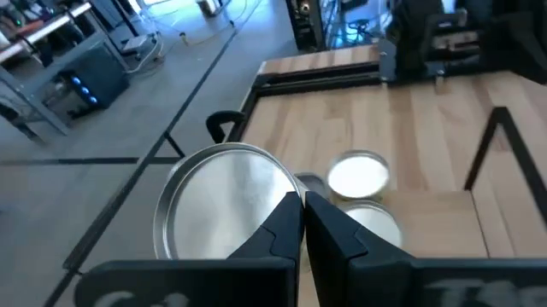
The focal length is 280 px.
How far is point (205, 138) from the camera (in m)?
2.020
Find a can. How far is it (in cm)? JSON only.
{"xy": [357, 174], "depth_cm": 29.7}
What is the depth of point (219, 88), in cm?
249.8
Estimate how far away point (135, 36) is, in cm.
365.8
